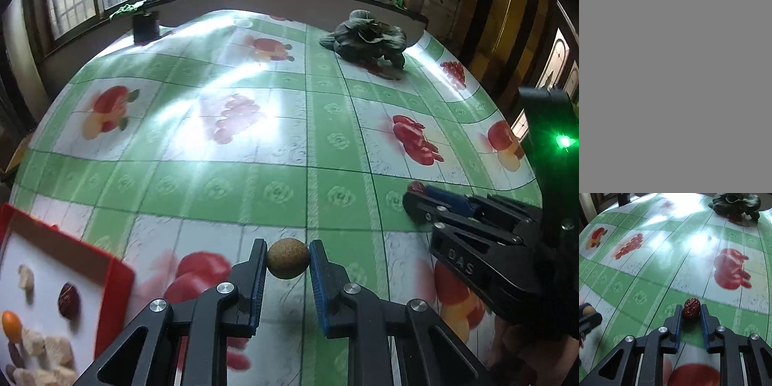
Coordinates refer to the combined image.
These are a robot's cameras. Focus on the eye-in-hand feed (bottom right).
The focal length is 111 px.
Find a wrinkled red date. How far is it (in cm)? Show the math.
Position in the image: (691, 308)
Endpoints: (690, 318), (693, 297)
Apparent size = √((693 - 690)² + (318 - 297)²) = 21 px
Physical size ≈ 2.4 cm
Depth = focal length × physical size / apparent size = 111 × 2.4 / 21 = 12.7 cm
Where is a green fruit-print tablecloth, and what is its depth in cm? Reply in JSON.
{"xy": [645, 267], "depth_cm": 17.5}
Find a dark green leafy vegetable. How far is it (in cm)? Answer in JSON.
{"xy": [736, 200], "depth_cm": 23.9}
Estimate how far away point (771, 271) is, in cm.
15.9
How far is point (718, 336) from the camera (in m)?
0.077
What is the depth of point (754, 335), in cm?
6.6
